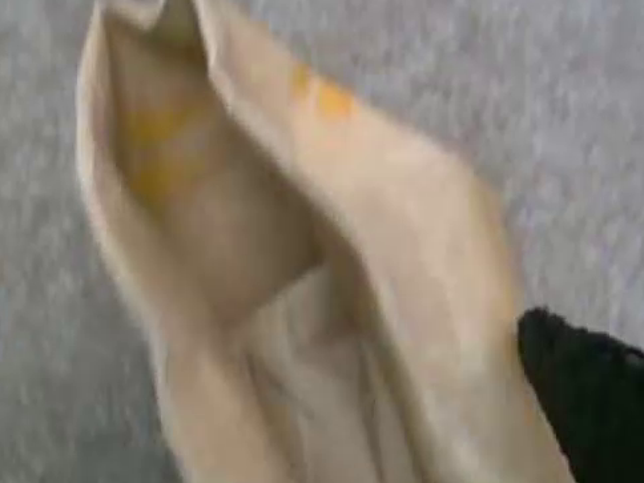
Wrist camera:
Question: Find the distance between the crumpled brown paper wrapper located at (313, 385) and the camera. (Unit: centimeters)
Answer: Approximately 15.7 centimeters.

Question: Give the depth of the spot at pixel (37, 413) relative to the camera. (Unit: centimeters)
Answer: Around 15.4 centimeters.

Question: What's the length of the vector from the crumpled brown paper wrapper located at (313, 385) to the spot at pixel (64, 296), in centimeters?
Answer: Just about 7.2 centimeters.

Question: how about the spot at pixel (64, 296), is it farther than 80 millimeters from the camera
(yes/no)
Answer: yes

